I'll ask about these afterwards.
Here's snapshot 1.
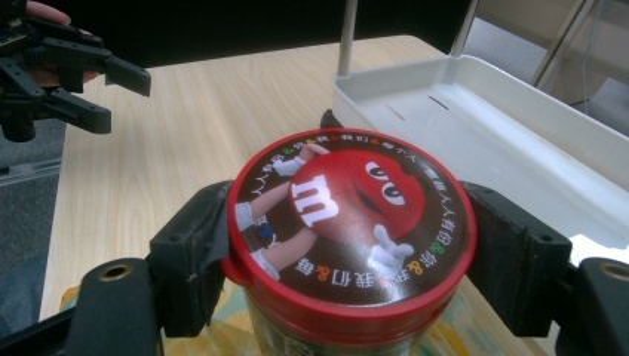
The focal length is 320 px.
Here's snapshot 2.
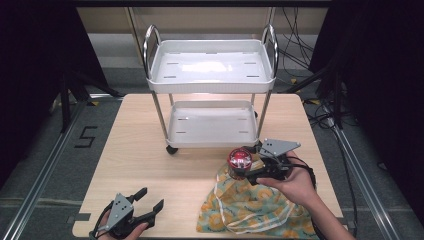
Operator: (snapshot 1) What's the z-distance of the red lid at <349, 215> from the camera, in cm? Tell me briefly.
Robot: About 7.9 cm from the camera.
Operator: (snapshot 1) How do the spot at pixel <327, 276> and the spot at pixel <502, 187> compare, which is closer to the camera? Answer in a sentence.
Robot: The spot at pixel <327, 276> is the nearer one.
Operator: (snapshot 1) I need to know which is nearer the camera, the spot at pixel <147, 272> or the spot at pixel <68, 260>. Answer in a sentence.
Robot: The spot at pixel <147, 272> is nearer.
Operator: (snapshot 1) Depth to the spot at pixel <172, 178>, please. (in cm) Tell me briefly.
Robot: About 32.6 cm from the camera.
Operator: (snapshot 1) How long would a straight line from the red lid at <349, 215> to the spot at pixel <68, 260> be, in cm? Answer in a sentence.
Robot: It comes to 27.5 cm.
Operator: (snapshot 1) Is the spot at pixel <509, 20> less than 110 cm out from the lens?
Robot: no
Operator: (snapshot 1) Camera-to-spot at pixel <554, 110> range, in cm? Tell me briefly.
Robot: About 33.3 cm.
